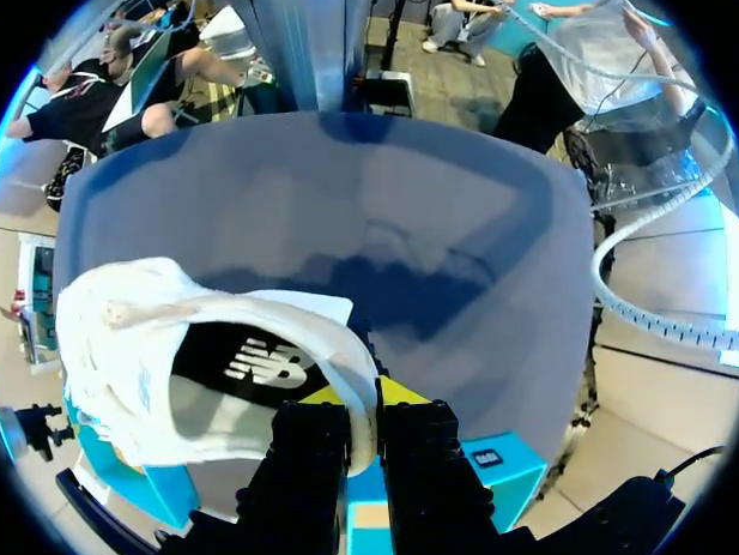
<question>the depth at the spot at pixel (x=289, y=243)?</question>
<answer>approximately 15.7 in</answer>
<question>Can you estimate how far the spot at pixel (x=563, y=279) is from the spot at pixel (x=343, y=258)?</question>
<answer>approximately 18.9 in</answer>
<question>Would you say the spot at pixel (x=563, y=279) or the spot at pixel (x=346, y=82) is farther from the camera?</question>
<answer>the spot at pixel (x=346, y=82)</answer>
<question>The spot at pixel (x=575, y=240) is less than 40 in from camera, true?</question>
<answer>yes</answer>
<question>In this picture, how far from the camera is the spot at pixel (x=314, y=139)?</question>
<answer>approximately 16.0 in</answer>
<question>Please give distance of the spot at pixel (x=314, y=139) from the spot at pixel (x=575, y=240).</question>
<answer>approximately 24.2 in</answer>
<question>Work out how far the spot at pixel (x=507, y=402) is from the spot at pixel (x=346, y=82).</question>
<answer>approximately 41.2 in</answer>
